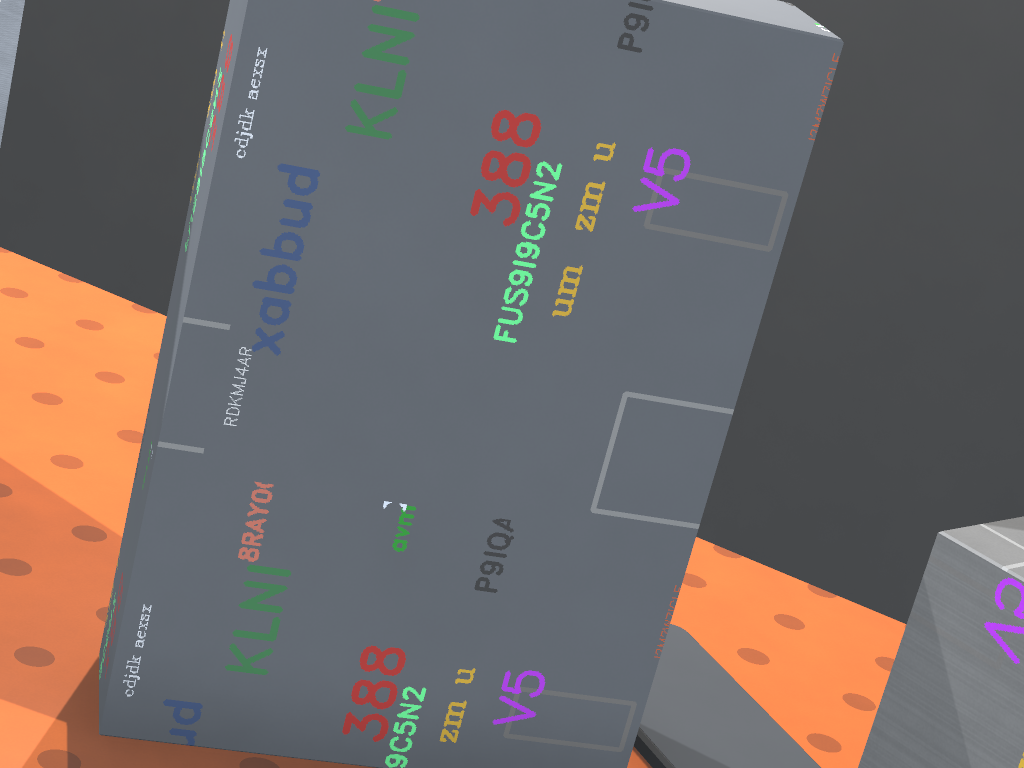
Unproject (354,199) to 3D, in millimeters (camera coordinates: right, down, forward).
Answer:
(-50, -59, 681)

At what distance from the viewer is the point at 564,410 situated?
72.2cm

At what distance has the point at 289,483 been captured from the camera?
2.342 ft

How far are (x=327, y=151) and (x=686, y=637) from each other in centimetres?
32.4

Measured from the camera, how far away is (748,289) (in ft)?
2.352

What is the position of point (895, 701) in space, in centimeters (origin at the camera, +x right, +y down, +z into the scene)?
(12.0, 9.9, 66.9)

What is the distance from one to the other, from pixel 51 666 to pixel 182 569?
8.7 cm

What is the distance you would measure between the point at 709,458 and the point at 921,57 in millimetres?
457

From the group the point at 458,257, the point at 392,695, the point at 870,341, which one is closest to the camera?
the point at 458,257

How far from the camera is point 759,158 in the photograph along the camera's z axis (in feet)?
2.297

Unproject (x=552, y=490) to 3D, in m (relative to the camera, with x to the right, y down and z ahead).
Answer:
(0.014, 0.036, 0.732)

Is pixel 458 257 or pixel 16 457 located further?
pixel 16 457

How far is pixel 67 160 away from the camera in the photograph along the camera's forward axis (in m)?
1.375

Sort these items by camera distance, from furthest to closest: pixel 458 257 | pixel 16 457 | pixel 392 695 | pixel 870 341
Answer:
pixel 870 341 → pixel 16 457 → pixel 392 695 → pixel 458 257

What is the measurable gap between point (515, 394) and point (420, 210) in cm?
7.3

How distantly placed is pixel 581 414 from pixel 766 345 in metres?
0.486

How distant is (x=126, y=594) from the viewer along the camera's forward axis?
0.722m

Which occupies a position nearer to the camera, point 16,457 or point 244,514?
point 244,514

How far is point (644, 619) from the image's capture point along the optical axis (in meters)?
0.758

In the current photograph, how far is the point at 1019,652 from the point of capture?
0.635 metres

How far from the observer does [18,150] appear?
1.390 m

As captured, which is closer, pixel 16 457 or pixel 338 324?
pixel 338 324

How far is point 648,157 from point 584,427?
0.096m
